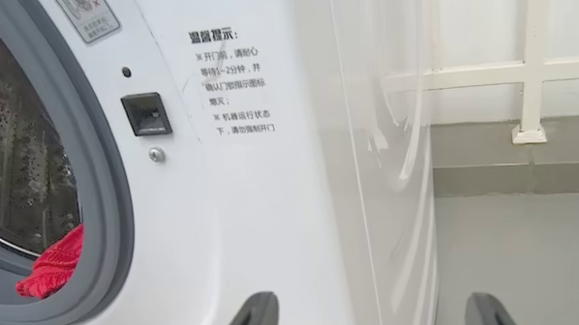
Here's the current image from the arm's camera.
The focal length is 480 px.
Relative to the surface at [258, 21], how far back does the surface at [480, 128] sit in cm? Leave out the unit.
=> 88.4
